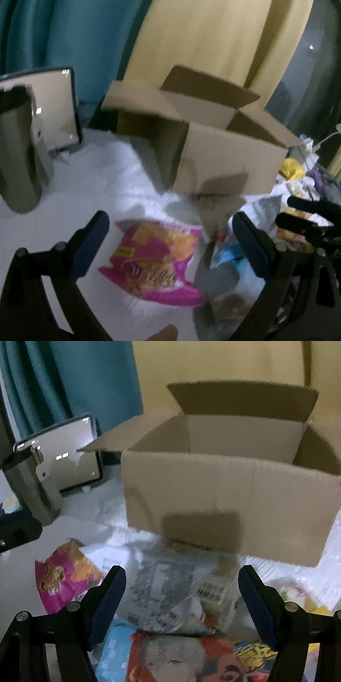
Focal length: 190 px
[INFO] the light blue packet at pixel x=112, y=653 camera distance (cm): 13.5
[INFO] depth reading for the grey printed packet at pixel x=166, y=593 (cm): 12.9
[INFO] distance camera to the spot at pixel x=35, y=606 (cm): 20.6
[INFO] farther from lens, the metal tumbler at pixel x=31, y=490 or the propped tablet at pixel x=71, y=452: propped tablet
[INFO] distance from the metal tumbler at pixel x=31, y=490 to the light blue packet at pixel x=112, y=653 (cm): 31.5
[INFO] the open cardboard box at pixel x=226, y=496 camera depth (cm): 19.4
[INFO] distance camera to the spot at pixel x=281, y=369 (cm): 24.5
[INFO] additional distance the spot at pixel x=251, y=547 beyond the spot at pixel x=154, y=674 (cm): 10.9
